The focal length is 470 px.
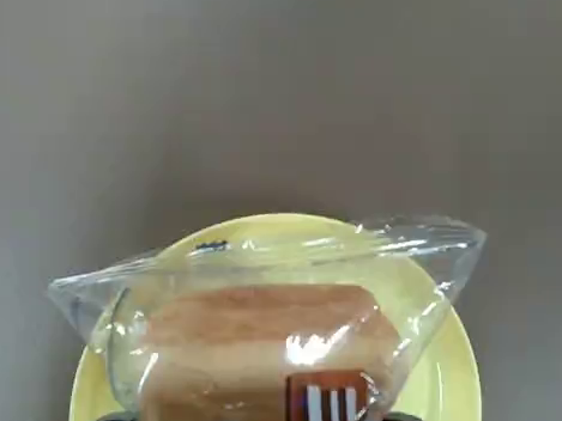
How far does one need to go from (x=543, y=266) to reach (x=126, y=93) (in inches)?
8.99

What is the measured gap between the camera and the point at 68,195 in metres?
0.223

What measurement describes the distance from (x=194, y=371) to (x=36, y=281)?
13.3 centimetres

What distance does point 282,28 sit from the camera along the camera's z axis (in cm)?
23.5

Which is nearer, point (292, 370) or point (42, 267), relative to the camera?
point (292, 370)

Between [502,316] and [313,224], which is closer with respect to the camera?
[313,224]

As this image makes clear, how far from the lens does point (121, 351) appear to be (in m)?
0.127

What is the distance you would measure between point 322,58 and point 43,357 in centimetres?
19.7

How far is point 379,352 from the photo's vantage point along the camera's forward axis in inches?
4.97

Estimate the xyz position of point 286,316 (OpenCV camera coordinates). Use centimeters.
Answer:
(0.2, 3.1, 13.3)

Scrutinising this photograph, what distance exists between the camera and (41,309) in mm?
219

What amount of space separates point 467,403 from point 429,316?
4.7 centimetres

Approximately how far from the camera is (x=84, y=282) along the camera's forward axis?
22.0 cm

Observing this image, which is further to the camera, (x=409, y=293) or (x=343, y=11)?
(x=343, y=11)

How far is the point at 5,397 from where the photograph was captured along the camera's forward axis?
0.705 feet

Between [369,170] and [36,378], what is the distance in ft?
0.617

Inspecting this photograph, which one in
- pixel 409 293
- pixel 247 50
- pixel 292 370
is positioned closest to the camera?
pixel 292 370

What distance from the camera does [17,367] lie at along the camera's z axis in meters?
0.216

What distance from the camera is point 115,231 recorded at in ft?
0.733

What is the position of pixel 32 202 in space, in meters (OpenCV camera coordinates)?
(-0.116, -0.003, 0.221)

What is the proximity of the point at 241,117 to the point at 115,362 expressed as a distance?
138 mm

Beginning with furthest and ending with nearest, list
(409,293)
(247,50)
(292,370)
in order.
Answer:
(247,50), (409,293), (292,370)

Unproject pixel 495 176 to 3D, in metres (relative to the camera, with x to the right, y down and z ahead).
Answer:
(0.112, -0.018, 0.238)
